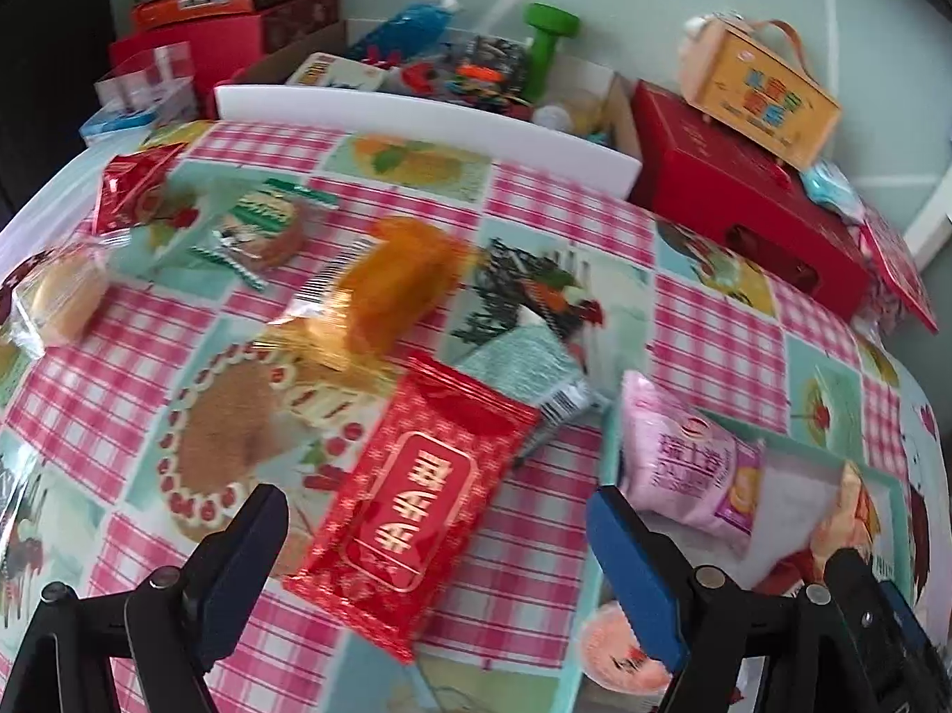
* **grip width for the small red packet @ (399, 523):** 2.1 inches
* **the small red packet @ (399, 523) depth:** 6.2 inches
